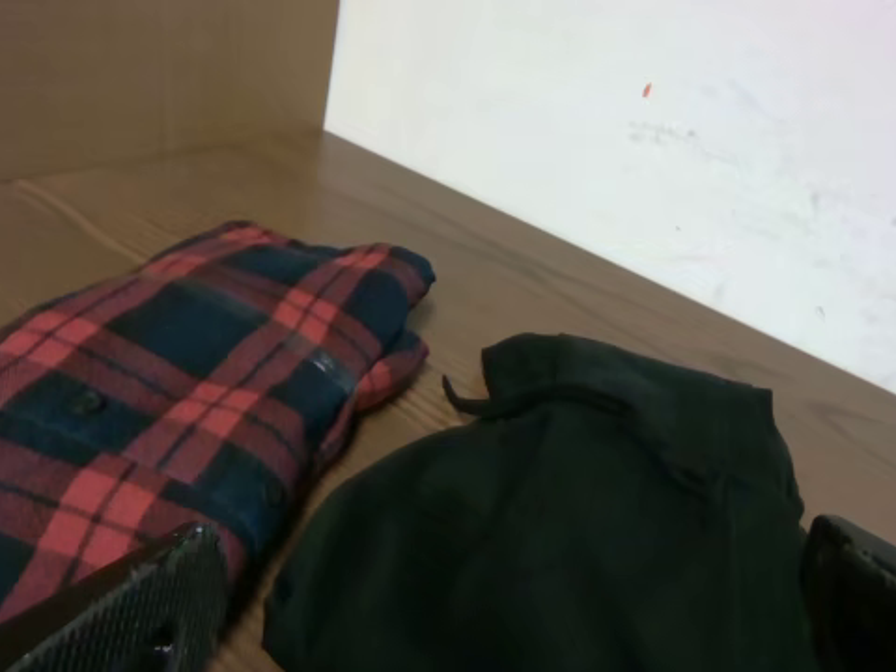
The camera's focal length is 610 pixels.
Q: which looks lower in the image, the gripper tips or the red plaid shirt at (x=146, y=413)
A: the gripper tips
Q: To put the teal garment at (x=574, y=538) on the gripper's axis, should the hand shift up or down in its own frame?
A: down
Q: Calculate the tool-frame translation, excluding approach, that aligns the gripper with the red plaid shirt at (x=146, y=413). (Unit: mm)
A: left by 139 mm, down by 59 mm
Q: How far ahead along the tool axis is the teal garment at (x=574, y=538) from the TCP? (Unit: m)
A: 0.118 m
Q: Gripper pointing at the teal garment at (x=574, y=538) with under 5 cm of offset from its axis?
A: no
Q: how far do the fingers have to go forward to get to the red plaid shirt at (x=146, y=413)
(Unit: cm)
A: 12.9 cm
